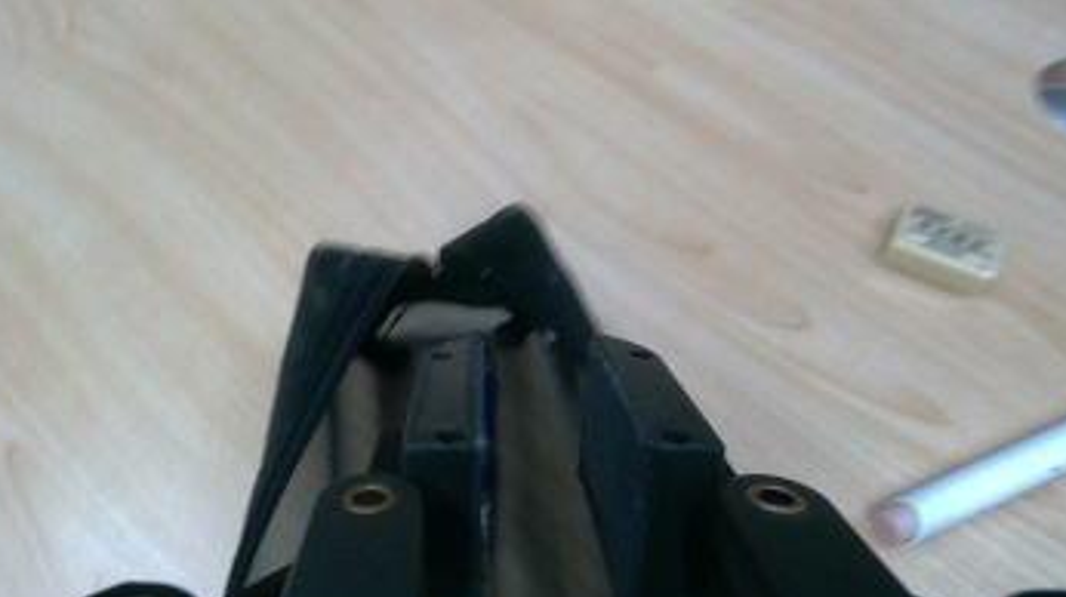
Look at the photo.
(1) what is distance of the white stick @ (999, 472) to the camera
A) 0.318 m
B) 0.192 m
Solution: B
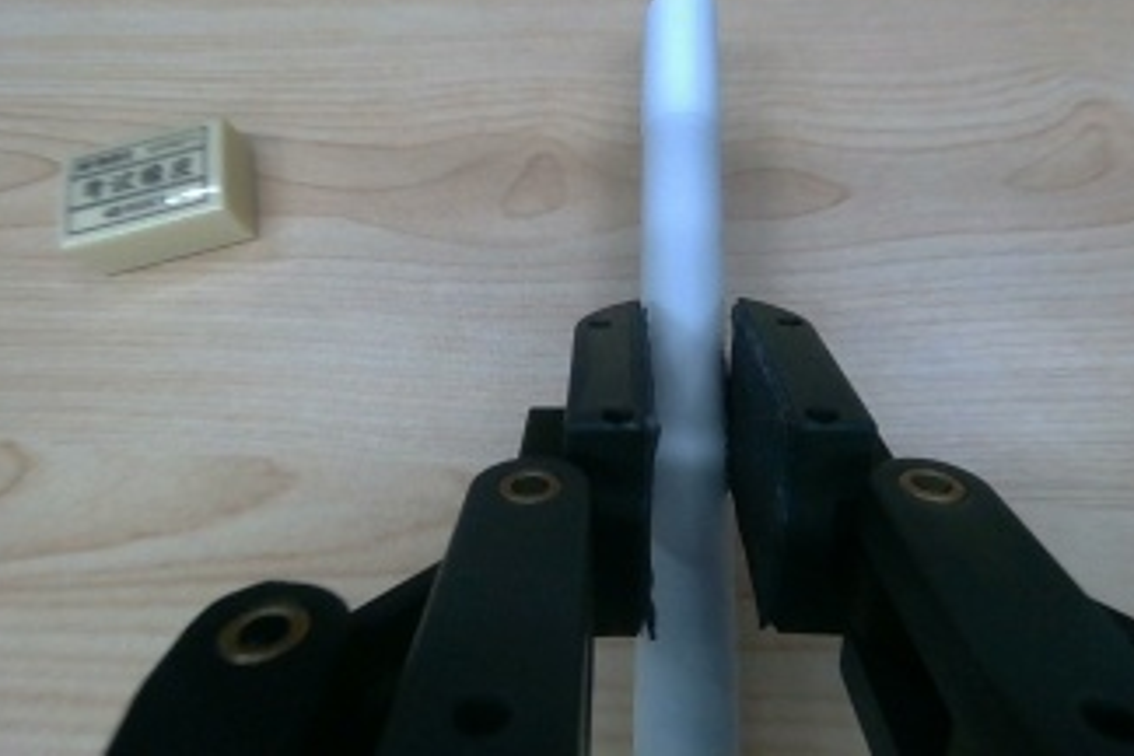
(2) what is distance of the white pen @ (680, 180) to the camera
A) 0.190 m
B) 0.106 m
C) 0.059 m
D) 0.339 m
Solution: B
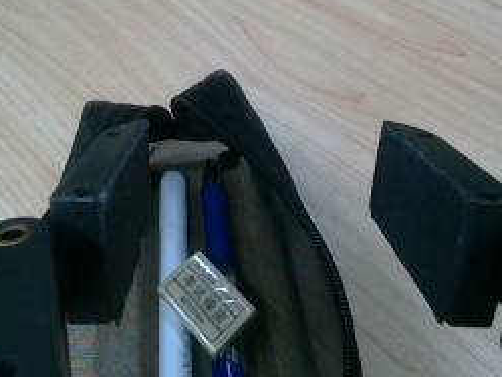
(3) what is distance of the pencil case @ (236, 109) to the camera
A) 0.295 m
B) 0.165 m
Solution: B
